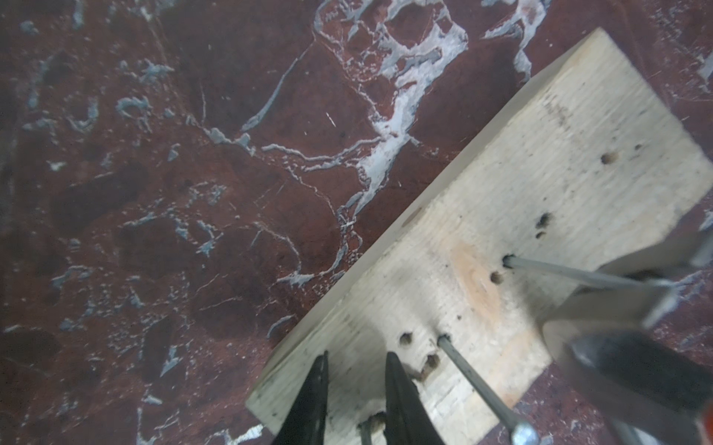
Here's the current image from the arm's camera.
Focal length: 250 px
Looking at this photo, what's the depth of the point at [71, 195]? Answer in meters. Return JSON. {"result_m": 0.130}
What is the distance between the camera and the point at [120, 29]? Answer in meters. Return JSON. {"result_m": 0.129}
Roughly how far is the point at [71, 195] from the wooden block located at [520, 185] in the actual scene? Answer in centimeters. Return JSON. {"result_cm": 21.6}
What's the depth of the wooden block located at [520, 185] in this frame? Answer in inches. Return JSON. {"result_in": 4.0}
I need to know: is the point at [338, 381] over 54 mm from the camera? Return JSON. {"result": true}
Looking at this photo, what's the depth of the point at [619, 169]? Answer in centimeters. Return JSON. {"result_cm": 10.2}
